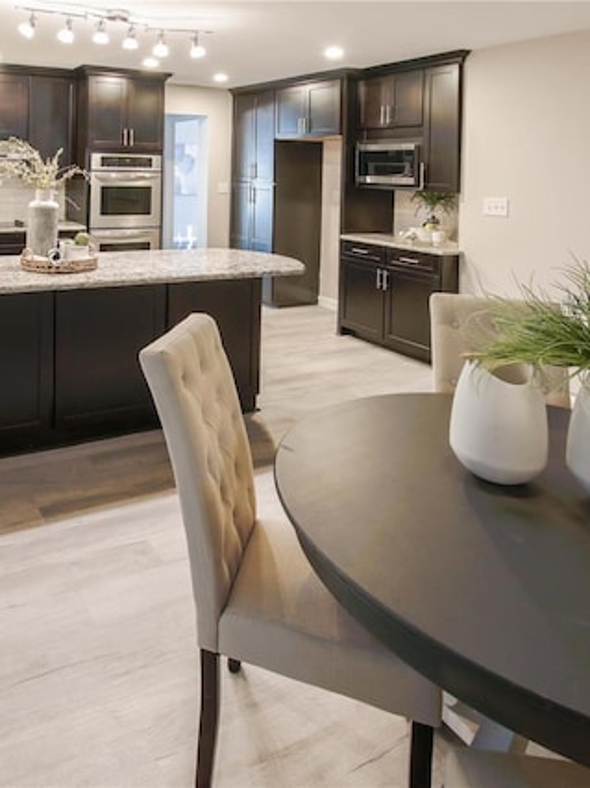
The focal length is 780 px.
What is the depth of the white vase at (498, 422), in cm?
150.5
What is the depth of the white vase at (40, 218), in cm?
401.6
